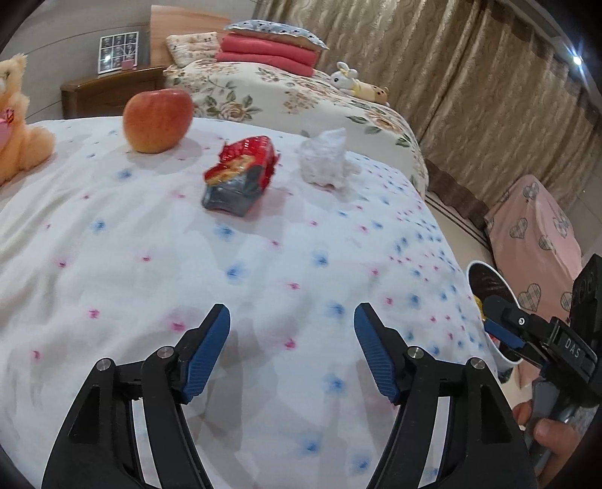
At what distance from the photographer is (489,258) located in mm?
1436

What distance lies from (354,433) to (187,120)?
335mm

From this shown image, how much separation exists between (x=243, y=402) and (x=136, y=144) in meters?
0.28

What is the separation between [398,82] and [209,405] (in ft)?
7.05

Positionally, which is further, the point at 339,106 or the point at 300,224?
the point at 339,106

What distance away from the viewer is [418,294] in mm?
192

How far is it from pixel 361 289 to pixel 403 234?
11.4 cm

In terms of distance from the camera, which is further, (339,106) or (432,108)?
(432,108)

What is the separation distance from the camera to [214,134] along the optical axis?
0.30 metres

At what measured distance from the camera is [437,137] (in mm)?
1507

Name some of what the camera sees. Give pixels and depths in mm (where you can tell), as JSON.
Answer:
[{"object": "wooden nightstand", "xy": [113, 88]}, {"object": "apple", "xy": [158, 120], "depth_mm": 193}, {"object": "white-rimmed trash bin", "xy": [506, 361]}, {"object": "crumpled white tissue", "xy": [326, 158], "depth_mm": 241}, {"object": "red snack wrapper", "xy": [241, 177], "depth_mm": 170}, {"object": "pink heart-print cover", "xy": [534, 241]}]

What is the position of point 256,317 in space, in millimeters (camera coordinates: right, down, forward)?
(-21, 44, 139)

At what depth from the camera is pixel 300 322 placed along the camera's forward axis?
0.14m

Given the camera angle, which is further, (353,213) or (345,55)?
(345,55)

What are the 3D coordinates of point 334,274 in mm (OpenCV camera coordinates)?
(35, 21, 181)

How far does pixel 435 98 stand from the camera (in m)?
1.31

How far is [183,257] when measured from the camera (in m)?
0.15

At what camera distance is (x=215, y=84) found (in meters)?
0.89
